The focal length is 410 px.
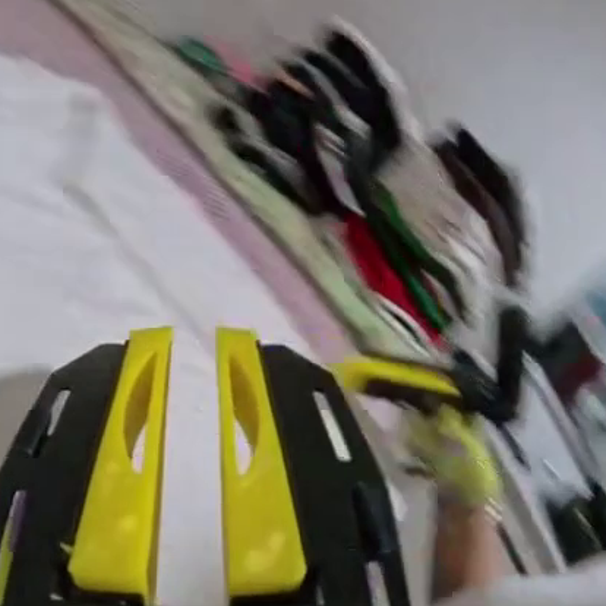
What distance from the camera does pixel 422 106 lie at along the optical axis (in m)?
1.911

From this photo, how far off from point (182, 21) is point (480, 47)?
1.475 meters

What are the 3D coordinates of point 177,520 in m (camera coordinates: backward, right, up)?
(-0.206, -0.067, -0.124)

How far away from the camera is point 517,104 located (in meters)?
1.746

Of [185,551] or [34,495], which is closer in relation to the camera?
[34,495]

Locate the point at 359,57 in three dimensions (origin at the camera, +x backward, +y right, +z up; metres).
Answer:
(-0.915, 0.161, 0.589)

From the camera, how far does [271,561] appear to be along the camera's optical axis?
61 mm

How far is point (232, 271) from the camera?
1.728 ft

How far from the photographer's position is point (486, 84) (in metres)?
1.786

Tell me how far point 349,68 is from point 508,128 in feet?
4.081

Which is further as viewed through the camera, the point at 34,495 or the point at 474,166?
the point at 474,166

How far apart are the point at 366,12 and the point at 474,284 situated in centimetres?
190.3

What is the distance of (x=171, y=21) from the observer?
1.705m

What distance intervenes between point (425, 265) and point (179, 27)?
6.004 feet

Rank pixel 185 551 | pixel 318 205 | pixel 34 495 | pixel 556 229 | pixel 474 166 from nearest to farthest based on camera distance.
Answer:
pixel 34 495 < pixel 185 551 < pixel 474 166 < pixel 318 205 < pixel 556 229

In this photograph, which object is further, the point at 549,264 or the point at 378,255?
the point at 549,264

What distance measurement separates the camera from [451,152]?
2.550 feet

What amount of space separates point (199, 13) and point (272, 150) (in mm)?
1463

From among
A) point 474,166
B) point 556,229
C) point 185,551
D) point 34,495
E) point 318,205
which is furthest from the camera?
point 556,229

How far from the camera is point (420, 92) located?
1.905 m

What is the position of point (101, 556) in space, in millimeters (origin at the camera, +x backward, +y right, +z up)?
(-55, -32, -43)

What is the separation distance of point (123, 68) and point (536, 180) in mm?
1750

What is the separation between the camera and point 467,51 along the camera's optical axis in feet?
5.901
